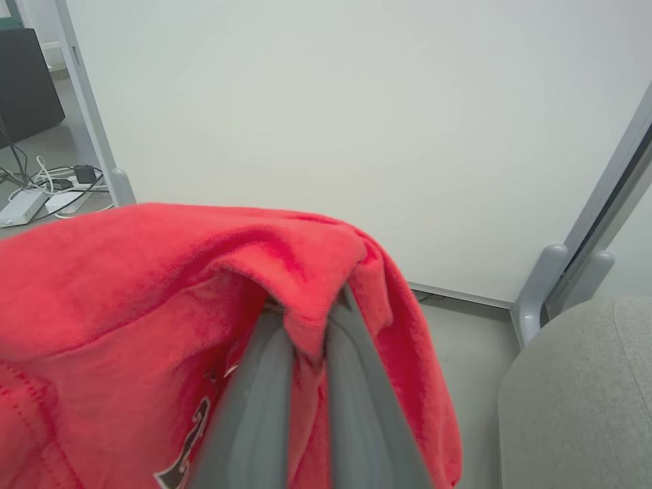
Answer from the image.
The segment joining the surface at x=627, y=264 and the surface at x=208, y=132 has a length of 32.3 in.
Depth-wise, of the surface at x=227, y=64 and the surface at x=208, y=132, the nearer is the surface at x=227, y=64.
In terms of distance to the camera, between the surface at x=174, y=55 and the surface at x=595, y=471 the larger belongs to the surface at x=174, y=55.
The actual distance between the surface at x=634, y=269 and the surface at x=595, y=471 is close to 19.3 in.
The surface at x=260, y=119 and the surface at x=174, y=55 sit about 7.4 in from each other.
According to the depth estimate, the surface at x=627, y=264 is 23.4 in from the camera.
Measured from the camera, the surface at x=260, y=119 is 23.8 in away.
